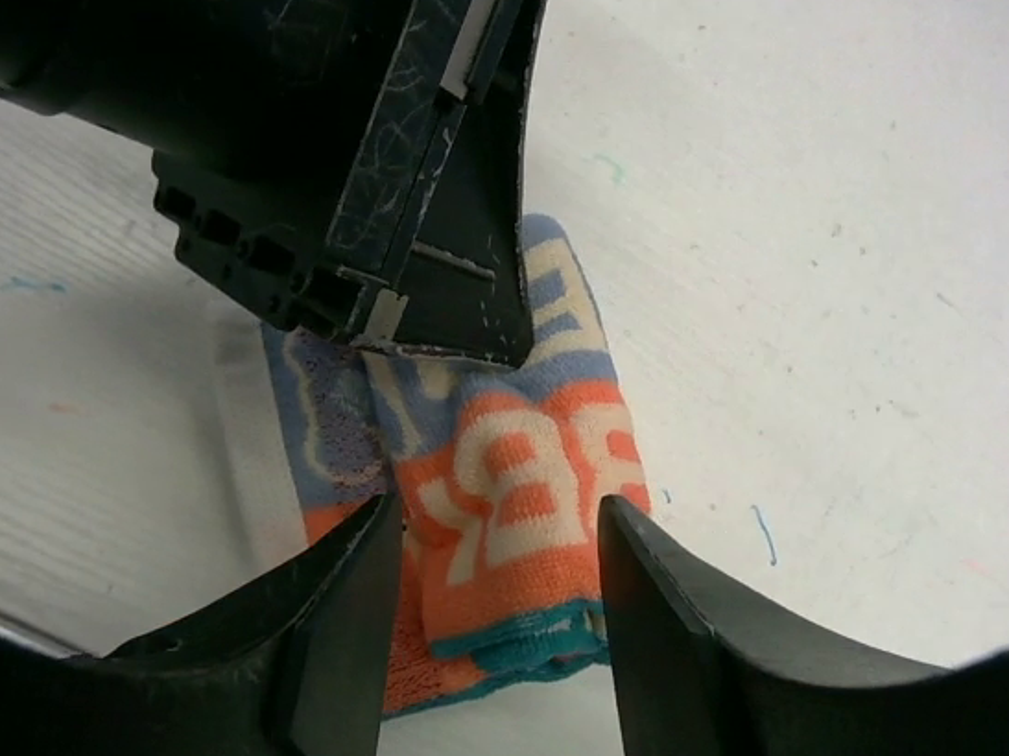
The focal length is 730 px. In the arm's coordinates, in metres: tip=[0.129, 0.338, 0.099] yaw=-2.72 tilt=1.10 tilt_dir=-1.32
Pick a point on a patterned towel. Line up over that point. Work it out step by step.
Patterned towel: at (500, 460)
Going straight down, the gripper lands at: (447, 525)
Gap right in the picture ≈ 0.011 m
Gap up in the picture ≈ 0.017 m
Picture right, in the arm's axes = (cos(yaw), sin(yaw)) = (cos(-2.72), sin(-2.72)) = (-0.912, -0.409)
Picture up, in the arm's axes = (-sin(yaw), cos(yaw)) = (0.409, -0.912)
Move = gap right * picture right + gap up * picture up = 0.011 * (-0.912, -0.409) + 0.017 * (0.409, -0.912) = (-0.003, -0.020) m
Target = tip + move = (0.129, 0.338) + (-0.003, -0.020) = (0.126, 0.318) m
Length of the move = sqrt((-0.003)^2 + (-0.020)^2) = 0.02022 m
Lined up already (within 0.02 m)? 0.02022 >= 0.02, so no
